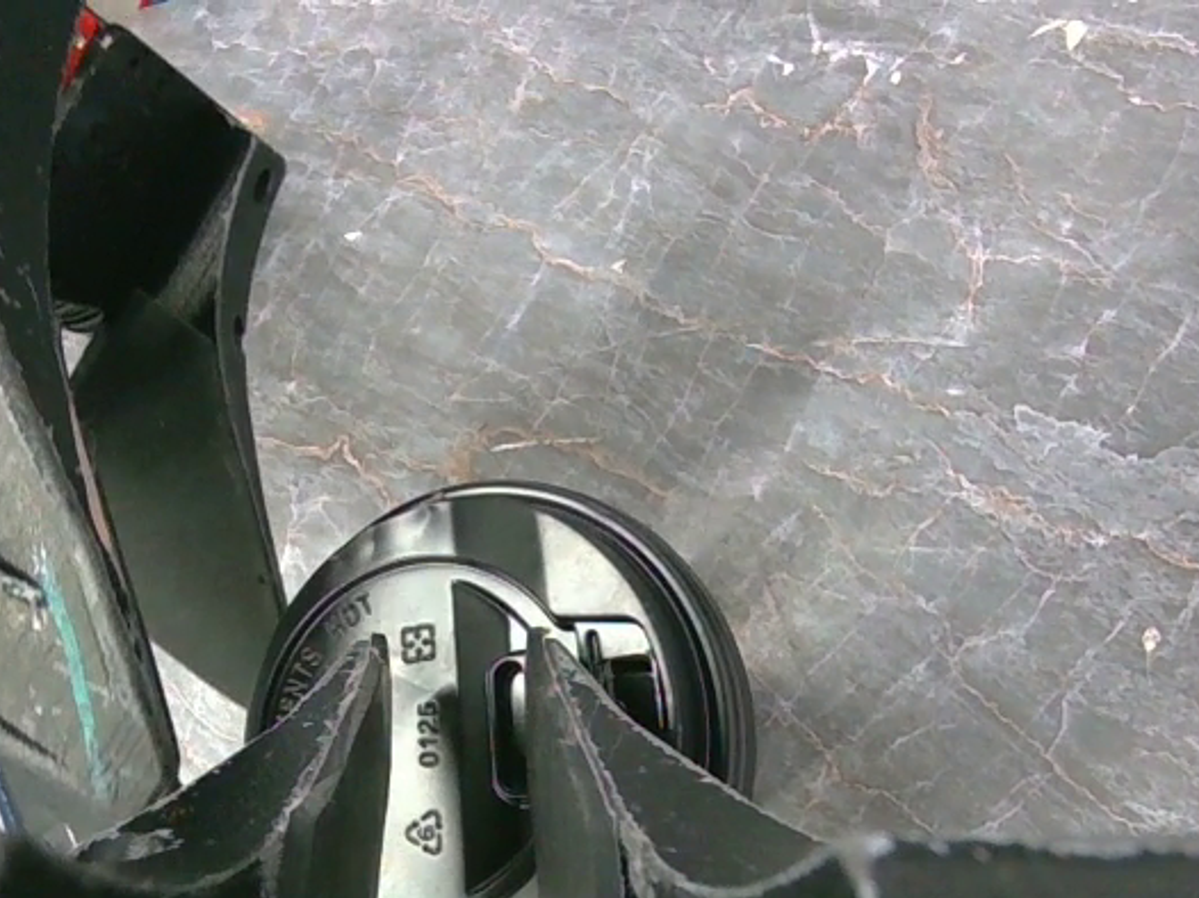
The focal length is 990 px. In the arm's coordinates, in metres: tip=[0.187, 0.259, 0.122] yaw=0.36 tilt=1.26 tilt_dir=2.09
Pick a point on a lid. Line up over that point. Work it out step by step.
Lid: pixel (502, 559)
Where the gripper would land: (487, 674)
Gap right in the image: about 0.002 m
Gap up in the image: about 0.020 m
Image right, in the arm's axes = (cos(yaw), sin(yaw)) = (cos(0.36), sin(0.36)) = (0.936, 0.352)
Image up, in the arm's axes = (-sin(yaw), cos(yaw)) = (-0.352, 0.936)
Move = gap right * image right + gap up * image up = 0.002 * (0.936, 0.352) + 0.020 * (-0.352, 0.936) = (-0.005, 0.019) m
New position = tip + move = (0.187, 0.259) + (-0.005, 0.019) = (0.182, 0.278) m
Length of the move = sqrt((-0.005)^2 + 0.019^2) = 0.01965 m
Lined up before the move (within 0.02 m)? 0.01965 < 0.02, so yes
